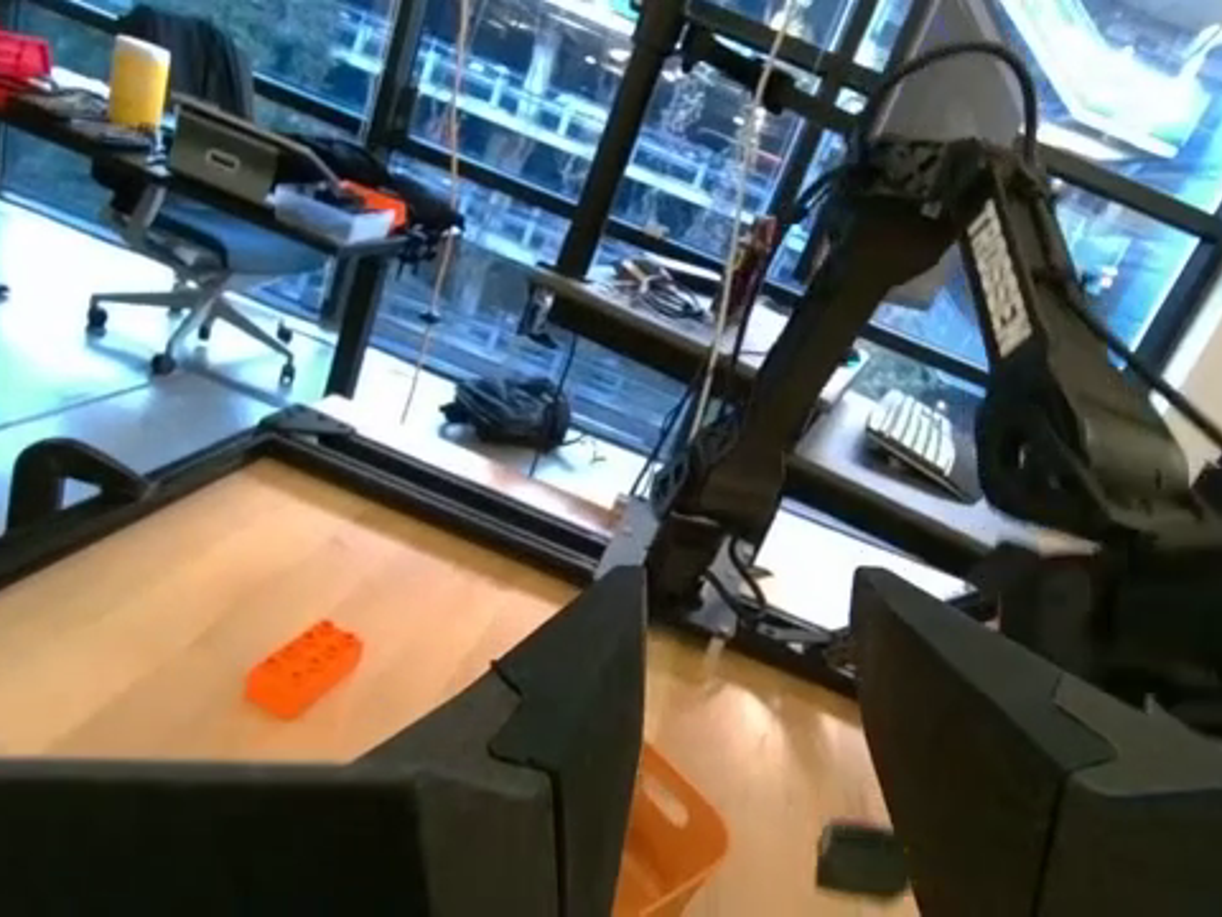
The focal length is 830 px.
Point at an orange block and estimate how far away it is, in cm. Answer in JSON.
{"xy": [311, 663], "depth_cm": 47.9}
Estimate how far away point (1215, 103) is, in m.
2.932
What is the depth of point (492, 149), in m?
3.348
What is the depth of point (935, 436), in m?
1.322
